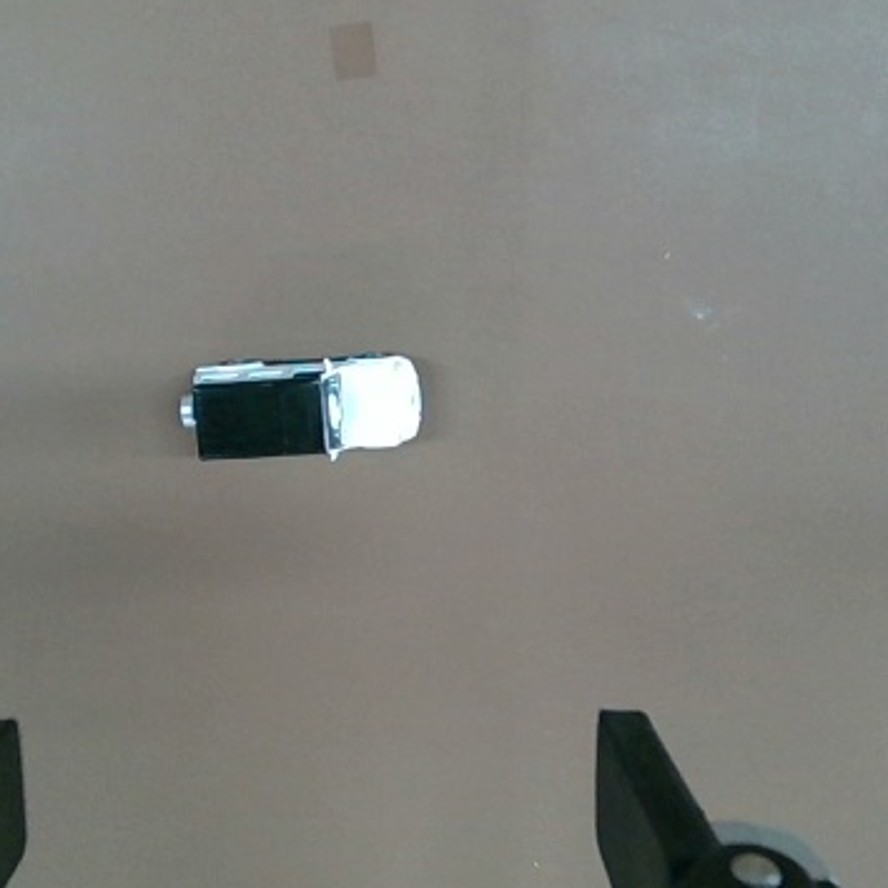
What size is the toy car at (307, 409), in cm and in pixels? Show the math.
Physical size ~ 13.6 cm
Opposite edges: (181, 415), (419, 404)
Size in pixels = sqrt((419 - 181)**2 + (415 - 404)**2) = 238 px
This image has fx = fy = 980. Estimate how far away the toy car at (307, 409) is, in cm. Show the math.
Distance from the camera = focal length * physical size / size in pixels = 980 * 13.6 / 238 = 56.0 cm
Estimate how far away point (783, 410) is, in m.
0.56
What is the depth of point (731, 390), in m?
0.56
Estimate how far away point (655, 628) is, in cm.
58.8
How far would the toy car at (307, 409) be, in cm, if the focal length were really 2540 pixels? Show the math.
Distance from the camera = focal length * physical size / size in pixels = 2540 * 13.6 / 238 = 145.1 cm
